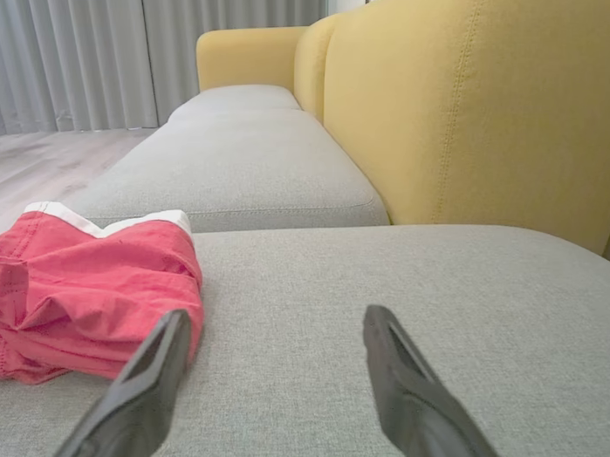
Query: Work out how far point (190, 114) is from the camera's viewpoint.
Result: 1.56 metres
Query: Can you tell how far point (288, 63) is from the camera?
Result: 2.83 metres
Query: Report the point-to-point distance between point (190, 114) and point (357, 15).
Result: 0.63 metres
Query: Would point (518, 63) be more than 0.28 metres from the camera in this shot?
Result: yes
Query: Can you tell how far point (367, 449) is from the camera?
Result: 0.21 metres
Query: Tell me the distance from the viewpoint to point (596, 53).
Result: 0.59 metres
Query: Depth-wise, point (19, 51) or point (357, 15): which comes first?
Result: point (357, 15)
